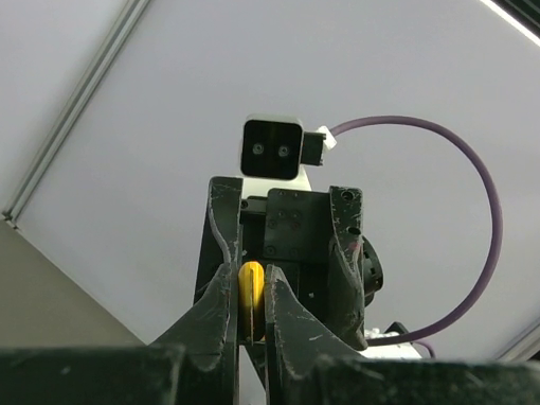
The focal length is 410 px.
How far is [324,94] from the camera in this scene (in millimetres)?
821

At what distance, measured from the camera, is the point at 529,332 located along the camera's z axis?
82.6 cm

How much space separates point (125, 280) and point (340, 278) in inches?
33.31

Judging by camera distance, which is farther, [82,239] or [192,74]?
[82,239]

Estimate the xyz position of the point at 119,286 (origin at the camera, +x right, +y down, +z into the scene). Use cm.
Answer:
(-35.6, 19.8, 94.9)

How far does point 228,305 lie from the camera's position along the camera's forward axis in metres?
0.102

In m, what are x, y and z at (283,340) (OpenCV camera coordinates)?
(0.003, 0.027, 0.081)

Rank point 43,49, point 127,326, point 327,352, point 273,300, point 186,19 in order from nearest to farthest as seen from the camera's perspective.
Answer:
point 327,352 < point 273,300 < point 43,49 < point 186,19 < point 127,326

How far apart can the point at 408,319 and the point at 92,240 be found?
0.723m

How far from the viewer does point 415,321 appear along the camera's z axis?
2.814 ft

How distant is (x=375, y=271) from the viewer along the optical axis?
337 millimetres

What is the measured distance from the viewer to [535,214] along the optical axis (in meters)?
0.794

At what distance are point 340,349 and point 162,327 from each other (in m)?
0.947

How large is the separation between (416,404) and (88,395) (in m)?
0.025

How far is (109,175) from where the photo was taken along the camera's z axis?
91.5 centimetres

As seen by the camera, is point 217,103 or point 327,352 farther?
point 217,103

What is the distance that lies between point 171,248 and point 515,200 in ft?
2.303

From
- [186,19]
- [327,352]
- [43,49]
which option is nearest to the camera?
[327,352]

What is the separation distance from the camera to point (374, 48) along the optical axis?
796mm

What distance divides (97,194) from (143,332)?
33.0 cm

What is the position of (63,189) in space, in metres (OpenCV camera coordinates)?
(-0.481, -0.031, 0.939)

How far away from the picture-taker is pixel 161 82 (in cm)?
86.7

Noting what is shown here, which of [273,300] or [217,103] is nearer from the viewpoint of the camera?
[273,300]
